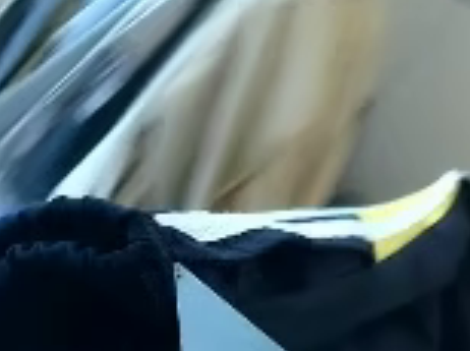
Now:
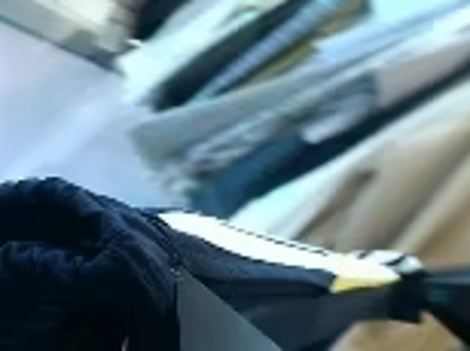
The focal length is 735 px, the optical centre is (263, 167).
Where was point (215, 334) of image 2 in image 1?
on the gripper
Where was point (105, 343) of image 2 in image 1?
on the gripper
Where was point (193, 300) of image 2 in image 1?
on the gripper
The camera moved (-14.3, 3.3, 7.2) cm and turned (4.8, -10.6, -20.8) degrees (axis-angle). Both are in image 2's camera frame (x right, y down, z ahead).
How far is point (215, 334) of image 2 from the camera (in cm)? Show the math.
Same point in image 1: it moves with the camera, so can't triangulate
Depth ≈ 12.5 cm
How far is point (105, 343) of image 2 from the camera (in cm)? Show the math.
Same point in image 1: it moves with the camera, so can't triangulate
Depth ≈ 12.1 cm
